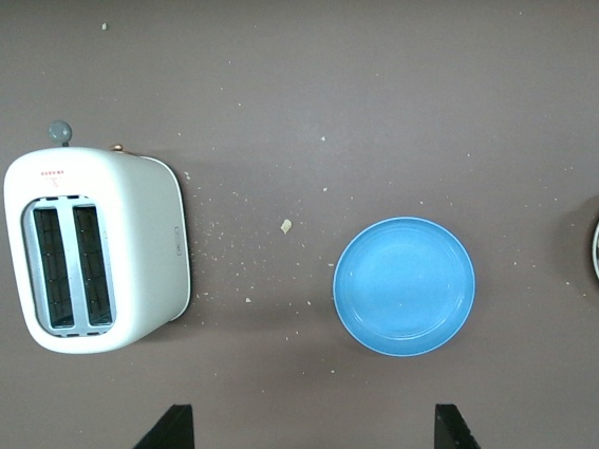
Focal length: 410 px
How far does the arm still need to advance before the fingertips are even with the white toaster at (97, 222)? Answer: Approx. 28.3 cm.
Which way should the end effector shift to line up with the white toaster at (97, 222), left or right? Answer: The white toaster at (97, 222)? left.
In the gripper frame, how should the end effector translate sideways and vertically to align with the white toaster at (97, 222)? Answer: Move 25.4 cm left and 7.6 cm up.
